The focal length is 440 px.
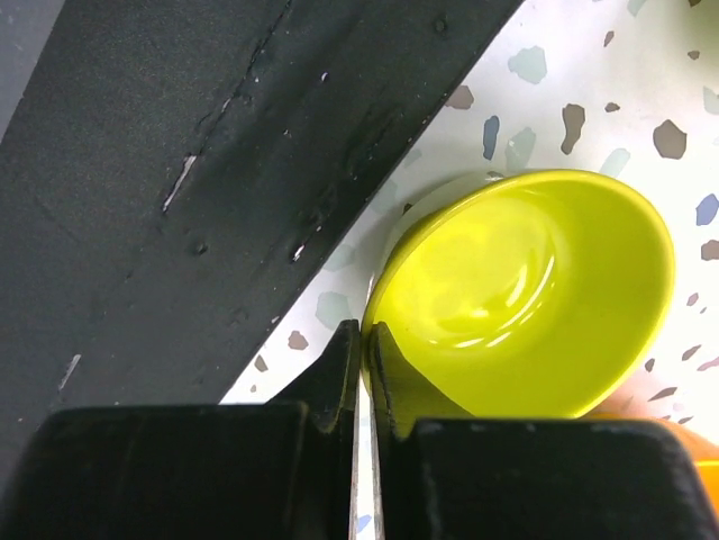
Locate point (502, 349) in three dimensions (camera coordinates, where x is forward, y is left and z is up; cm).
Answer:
(19.3, -5.9, -3.2)

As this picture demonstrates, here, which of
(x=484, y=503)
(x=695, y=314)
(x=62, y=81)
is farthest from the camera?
(x=695, y=314)

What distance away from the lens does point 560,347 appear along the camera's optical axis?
18.4cm

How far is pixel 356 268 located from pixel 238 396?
0.281 feet

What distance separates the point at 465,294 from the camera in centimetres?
18.7

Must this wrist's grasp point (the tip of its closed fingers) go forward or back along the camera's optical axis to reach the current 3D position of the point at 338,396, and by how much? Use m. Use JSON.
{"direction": "back", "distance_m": 0.065}

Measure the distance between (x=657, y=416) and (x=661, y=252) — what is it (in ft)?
0.586

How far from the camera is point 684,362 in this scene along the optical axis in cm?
25.4

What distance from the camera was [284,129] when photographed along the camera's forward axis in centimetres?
15.2

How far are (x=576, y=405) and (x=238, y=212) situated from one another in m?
0.150

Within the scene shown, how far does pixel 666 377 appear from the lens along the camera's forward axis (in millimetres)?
257

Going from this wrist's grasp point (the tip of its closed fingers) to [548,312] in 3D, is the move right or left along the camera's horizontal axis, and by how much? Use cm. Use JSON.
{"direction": "right", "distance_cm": 7.9}

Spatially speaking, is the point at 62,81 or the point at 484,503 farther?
the point at 62,81

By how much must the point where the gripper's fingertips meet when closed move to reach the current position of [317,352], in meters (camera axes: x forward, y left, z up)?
(0.055, 0.022, -0.017)

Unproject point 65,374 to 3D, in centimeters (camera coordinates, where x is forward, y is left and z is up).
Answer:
(18.2, 12.6, -4.0)

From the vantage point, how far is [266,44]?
138 mm

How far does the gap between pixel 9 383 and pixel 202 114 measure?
0.455 feet

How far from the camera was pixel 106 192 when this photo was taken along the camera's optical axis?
151 mm

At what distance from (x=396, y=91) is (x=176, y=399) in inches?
6.37

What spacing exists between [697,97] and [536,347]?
0.119m

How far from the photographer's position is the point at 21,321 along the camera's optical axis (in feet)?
0.549

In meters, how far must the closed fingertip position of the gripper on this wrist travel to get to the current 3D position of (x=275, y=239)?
0.052

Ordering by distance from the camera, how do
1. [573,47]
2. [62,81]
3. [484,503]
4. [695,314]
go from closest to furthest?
1. [484,503]
2. [62,81]
3. [573,47]
4. [695,314]

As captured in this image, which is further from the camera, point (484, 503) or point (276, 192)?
point (276, 192)

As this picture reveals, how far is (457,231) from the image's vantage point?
0.561 feet

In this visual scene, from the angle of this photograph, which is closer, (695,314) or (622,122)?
(622,122)

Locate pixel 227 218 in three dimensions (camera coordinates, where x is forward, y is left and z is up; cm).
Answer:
(16.4, 5.2, 2.2)
